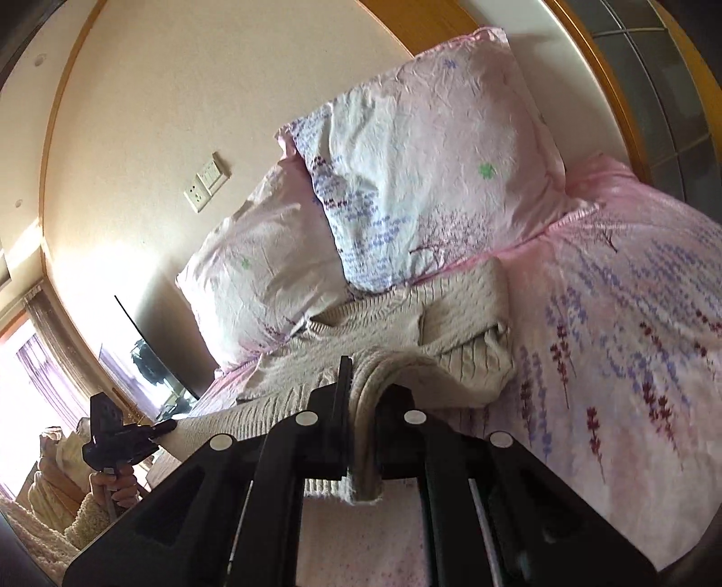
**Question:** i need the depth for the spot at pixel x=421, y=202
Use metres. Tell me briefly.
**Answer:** Along the camera's viewing axis, the spot at pixel x=421, y=202 is 0.401 meters out.

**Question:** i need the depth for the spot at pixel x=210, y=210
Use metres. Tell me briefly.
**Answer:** Along the camera's viewing axis, the spot at pixel x=210, y=210 is 0.673 meters out.

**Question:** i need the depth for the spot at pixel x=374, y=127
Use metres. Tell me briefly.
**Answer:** Along the camera's viewing axis, the spot at pixel x=374, y=127 is 0.402 meters out.

